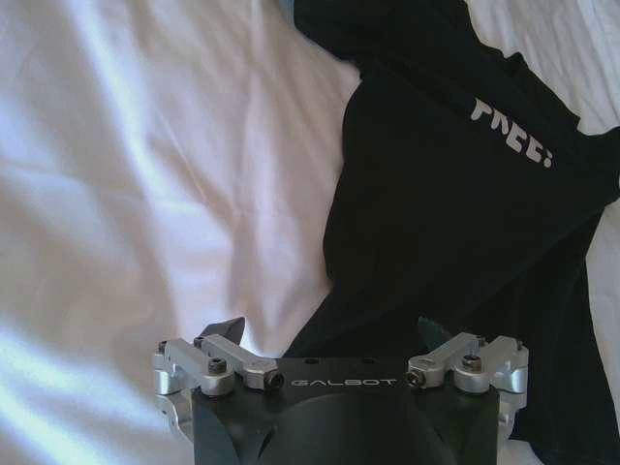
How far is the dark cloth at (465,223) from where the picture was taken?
16.4 inches
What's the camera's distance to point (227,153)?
11.3 inches
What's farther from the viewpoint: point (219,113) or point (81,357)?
point (219,113)
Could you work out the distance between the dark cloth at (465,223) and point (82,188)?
14.2 inches
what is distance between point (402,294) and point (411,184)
4.6 inches
